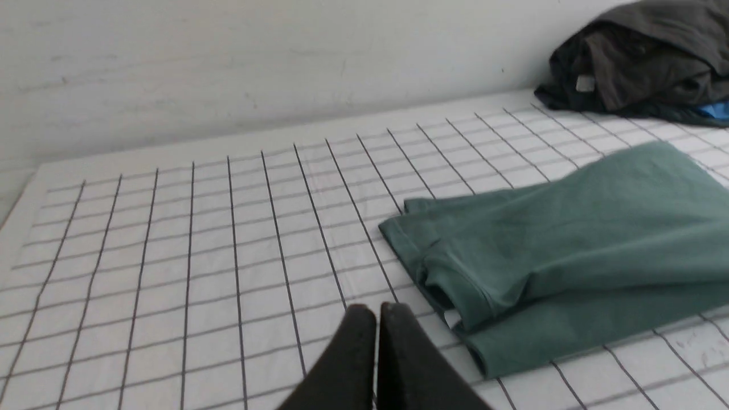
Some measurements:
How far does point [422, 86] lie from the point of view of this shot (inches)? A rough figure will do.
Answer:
around 34 in
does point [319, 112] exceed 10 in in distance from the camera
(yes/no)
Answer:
yes
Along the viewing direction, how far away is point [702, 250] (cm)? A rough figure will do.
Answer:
around 43 cm
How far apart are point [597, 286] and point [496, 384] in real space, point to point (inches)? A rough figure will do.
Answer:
around 5 in
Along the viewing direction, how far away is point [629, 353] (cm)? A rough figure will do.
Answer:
around 41 cm
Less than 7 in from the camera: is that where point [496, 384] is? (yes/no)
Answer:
no
